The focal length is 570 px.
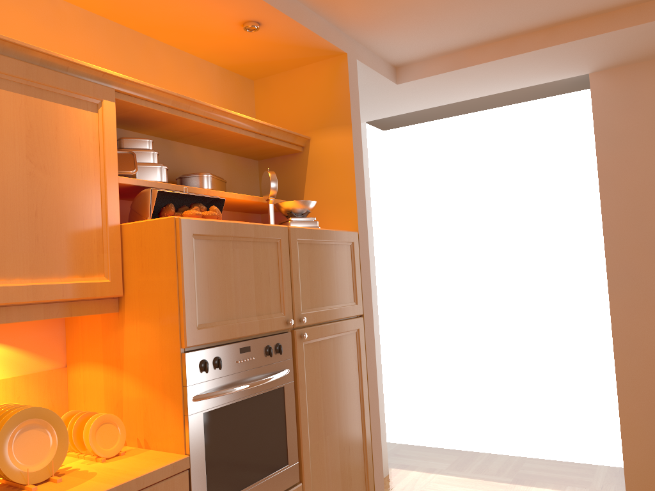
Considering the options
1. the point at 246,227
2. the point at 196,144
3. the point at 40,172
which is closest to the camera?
the point at 40,172

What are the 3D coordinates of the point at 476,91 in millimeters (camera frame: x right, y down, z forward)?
(946, -979, 3609)

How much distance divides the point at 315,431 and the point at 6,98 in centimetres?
165

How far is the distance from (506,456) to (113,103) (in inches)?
154

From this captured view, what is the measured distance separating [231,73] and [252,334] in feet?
5.20

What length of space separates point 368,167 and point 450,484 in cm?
235

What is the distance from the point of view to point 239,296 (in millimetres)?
2019

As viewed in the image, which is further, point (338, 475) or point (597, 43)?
point (597, 43)

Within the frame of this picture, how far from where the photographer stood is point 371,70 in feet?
10.3

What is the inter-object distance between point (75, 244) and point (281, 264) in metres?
0.77

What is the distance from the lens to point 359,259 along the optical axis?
2.81m

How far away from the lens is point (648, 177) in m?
3.22

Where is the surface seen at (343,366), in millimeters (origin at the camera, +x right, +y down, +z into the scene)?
(72, 552, 2597)

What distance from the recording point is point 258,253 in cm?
213

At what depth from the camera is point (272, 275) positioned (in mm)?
2196

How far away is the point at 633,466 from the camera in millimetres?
3234

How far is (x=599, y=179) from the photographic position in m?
3.35

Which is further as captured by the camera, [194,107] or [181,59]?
[181,59]

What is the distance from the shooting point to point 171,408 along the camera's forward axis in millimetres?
1786

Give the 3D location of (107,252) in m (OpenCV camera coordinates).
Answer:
(-0.73, 0.02, 1.87)

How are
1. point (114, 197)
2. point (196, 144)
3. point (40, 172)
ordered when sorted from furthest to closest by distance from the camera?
point (196, 144) → point (114, 197) → point (40, 172)

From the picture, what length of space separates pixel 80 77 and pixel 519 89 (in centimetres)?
304

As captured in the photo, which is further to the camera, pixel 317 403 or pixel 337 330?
pixel 337 330
